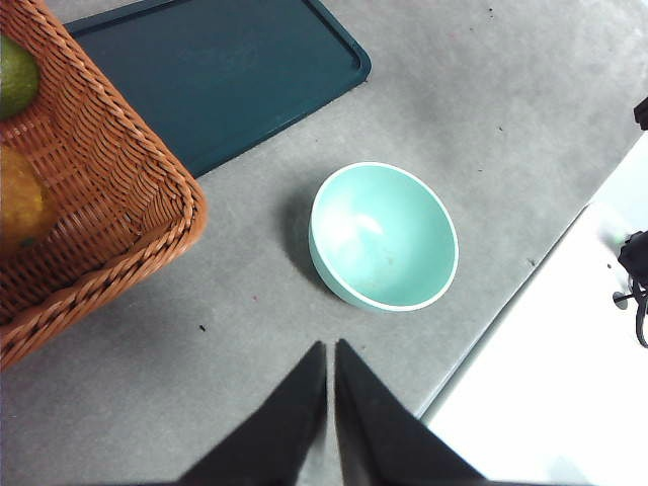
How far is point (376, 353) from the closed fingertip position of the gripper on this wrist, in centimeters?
24.6

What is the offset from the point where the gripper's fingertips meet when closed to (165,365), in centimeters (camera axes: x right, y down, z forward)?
(-11.0, 5.0, 18.0)

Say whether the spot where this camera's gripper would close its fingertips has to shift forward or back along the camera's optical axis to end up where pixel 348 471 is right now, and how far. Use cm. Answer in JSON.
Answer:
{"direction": "back", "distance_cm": 2.1}

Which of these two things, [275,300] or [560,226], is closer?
[275,300]

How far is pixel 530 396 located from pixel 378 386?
1.151 ft

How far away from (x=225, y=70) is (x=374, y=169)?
0.16 metres

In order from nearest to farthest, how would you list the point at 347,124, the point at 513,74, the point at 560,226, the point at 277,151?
1. the point at 277,151
2. the point at 347,124
3. the point at 560,226
4. the point at 513,74

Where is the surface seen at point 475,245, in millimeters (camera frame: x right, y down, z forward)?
(137, 2, 438)

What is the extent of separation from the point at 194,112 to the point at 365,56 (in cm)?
19.4

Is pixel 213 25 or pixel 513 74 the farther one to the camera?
pixel 513 74

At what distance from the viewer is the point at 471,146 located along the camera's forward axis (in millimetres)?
489

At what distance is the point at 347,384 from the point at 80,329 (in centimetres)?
25.8

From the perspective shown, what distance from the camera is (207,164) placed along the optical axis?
0.37 m

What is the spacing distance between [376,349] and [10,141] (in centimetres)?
30.0

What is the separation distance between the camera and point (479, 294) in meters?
0.42

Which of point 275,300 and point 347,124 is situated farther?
point 347,124

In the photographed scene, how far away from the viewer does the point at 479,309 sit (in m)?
0.41

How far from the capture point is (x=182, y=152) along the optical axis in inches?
14.35

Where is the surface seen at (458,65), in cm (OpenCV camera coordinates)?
(14.6, -20.6, 53.4)

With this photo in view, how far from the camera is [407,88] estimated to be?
1.606ft

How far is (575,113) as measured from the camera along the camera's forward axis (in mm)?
578

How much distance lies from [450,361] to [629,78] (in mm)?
547

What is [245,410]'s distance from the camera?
1.017 ft

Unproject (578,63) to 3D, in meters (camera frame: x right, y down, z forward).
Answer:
(0.335, -0.245, 0.627)

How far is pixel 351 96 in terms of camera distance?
1.498 feet

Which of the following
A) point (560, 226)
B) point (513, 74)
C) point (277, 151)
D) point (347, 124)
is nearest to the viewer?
point (277, 151)

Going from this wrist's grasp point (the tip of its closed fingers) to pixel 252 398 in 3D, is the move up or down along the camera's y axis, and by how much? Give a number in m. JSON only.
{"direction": "down", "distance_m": 0.076}
